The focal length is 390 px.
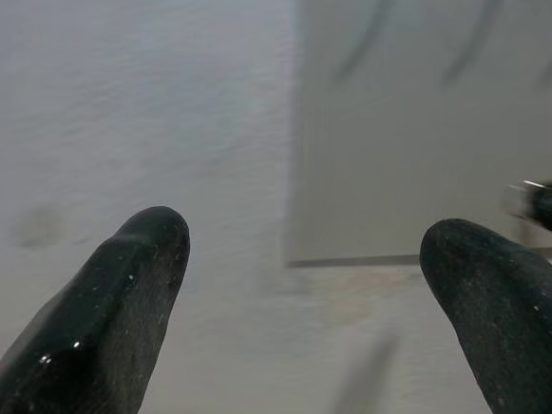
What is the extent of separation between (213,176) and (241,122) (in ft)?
0.10

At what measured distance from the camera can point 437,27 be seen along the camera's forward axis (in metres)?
0.19

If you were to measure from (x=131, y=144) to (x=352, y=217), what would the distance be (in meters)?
0.13

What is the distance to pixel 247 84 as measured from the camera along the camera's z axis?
185 mm

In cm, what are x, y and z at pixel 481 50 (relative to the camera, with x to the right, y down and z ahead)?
(10.7, -8.1, 19.8)

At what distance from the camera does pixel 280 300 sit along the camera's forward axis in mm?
238

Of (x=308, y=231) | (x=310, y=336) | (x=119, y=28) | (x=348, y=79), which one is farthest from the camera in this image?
(x=310, y=336)

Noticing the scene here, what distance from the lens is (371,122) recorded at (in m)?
0.20

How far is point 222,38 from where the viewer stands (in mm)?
175

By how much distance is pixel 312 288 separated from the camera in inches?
9.42

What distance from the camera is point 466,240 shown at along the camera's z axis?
0.09 meters

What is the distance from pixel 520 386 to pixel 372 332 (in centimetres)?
20.7

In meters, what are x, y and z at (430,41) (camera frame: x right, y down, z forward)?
(0.078, -0.084, 0.192)

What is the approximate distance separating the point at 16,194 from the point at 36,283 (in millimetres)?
50

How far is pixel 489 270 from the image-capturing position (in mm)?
75

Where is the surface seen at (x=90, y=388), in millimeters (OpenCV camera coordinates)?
(-27, 27, 57)

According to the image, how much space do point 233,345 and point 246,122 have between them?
0.14 metres

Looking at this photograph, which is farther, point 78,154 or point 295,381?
point 295,381

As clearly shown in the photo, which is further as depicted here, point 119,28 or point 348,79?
point 348,79

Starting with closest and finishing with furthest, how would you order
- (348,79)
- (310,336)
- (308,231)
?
(348,79)
(308,231)
(310,336)

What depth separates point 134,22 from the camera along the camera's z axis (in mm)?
166

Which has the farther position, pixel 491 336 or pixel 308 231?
pixel 308 231

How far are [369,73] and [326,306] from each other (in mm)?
142
